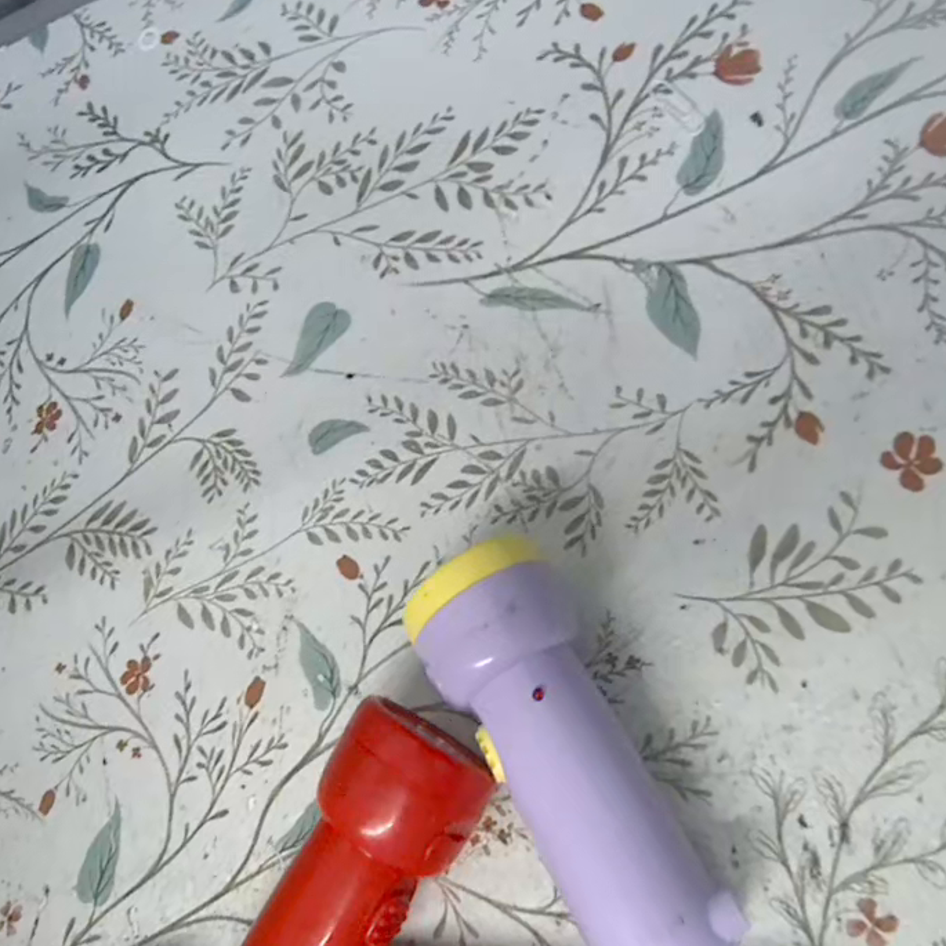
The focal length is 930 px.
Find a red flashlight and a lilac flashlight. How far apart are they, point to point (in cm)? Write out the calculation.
Red flashlight: at (405, 786), depth ≈ 25.2 cm
Lilac flashlight: at (662, 919), depth ≈ 23.3 cm
Gap across the image ≈ 7.2 cm
Depth gap = 25.2 - 23.3 = 1.9 cm
Straight-line distance = sqrt(gap across the image^2 + depth gap^2) = sqrt(7.2^2 + 1.9^2) = 7.4 cm
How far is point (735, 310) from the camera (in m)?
0.305
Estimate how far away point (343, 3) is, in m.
0.384
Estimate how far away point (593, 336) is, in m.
0.316
